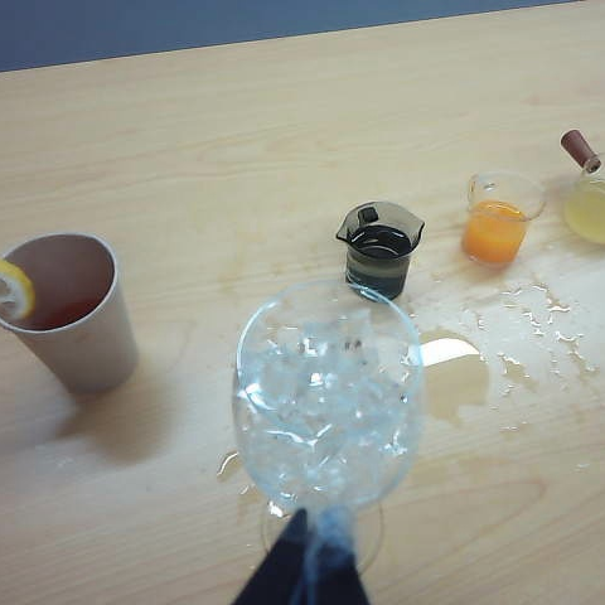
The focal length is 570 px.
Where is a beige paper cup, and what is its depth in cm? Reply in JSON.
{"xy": [76, 330], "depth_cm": 32.6}
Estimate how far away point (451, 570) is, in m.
0.347
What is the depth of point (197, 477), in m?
0.367
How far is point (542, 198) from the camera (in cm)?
49.3
